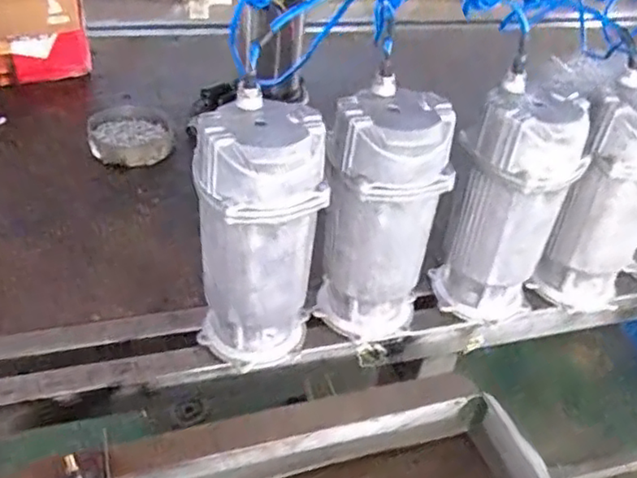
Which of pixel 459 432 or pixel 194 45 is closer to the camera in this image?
pixel 459 432

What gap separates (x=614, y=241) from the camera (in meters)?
0.825

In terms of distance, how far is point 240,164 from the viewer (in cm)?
58.9

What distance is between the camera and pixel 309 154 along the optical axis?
24.05 inches

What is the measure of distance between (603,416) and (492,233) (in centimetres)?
146.8

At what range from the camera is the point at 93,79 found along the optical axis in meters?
1.355

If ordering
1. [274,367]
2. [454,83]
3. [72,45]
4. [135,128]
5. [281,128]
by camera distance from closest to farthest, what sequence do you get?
[281,128], [274,367], [135,128], [72,45], [454,83]

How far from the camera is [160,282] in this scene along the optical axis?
0.854 meters

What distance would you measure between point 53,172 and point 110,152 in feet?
0.323

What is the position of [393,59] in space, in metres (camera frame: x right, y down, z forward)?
(0.202, -0.481, 1.693)

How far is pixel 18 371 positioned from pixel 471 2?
0.838 meters

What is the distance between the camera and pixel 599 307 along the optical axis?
899 mm

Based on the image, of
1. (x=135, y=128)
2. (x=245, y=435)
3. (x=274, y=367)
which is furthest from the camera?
(x=135, y=128)

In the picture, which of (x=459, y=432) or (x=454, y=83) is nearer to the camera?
(x=459, y=432)

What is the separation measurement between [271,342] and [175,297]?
0.161 meters

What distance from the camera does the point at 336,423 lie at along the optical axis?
2.350 feet

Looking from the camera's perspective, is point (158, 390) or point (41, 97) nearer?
point (158, 390)

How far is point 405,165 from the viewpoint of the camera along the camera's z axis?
651 mm

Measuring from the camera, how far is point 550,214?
748mm

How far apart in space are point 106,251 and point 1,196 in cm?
22.9

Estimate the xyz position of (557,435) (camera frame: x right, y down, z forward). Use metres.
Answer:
(0.748, 0.613, 1.973)

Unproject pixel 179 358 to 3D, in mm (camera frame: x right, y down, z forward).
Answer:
(-167, 144, 757)

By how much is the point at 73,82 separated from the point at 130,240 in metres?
0.619
